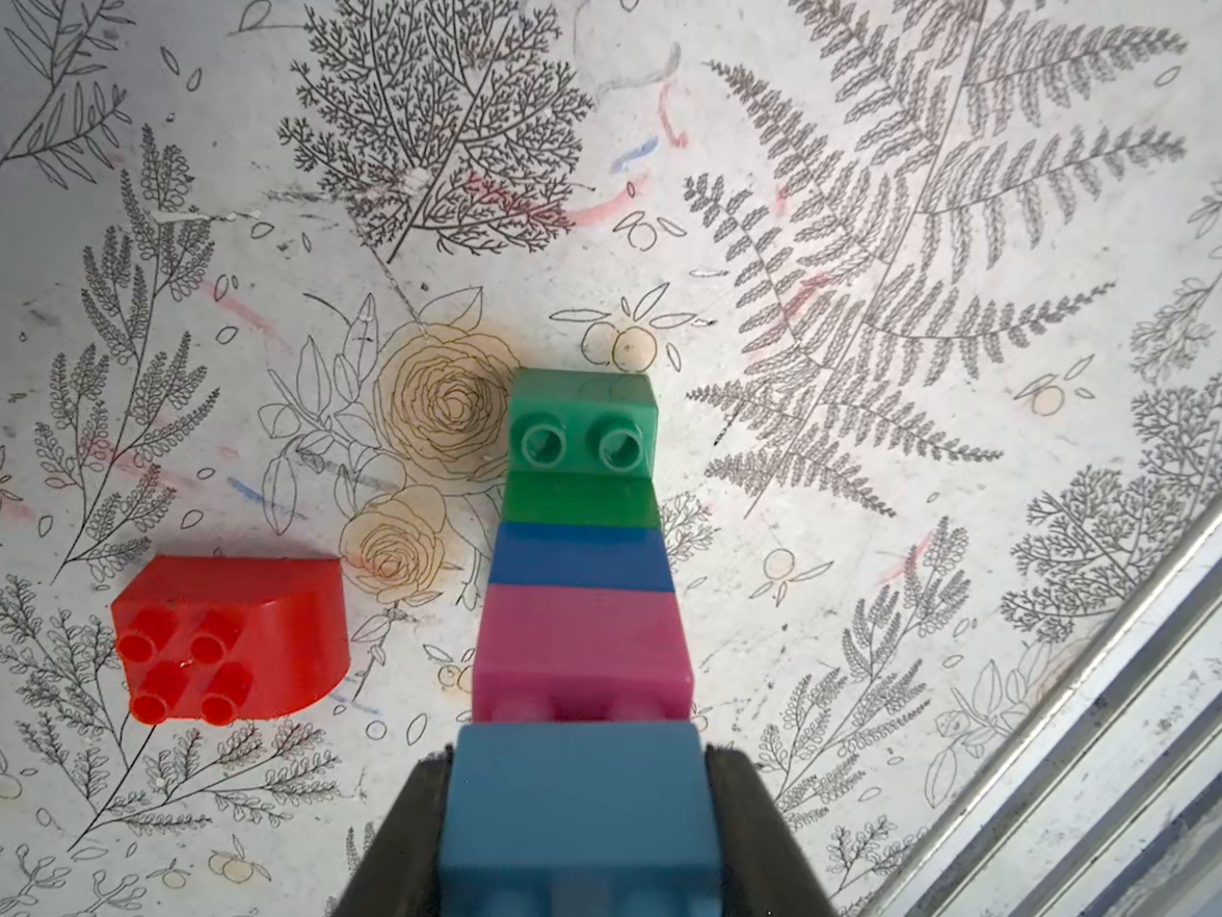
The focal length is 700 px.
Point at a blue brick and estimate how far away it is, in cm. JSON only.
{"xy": [582, 861], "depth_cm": 7.5}
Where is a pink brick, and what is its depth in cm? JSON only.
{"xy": [582, 653], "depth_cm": 10.4}
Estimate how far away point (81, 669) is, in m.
0.191
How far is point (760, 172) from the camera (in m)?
0.151
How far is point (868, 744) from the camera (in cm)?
20.1
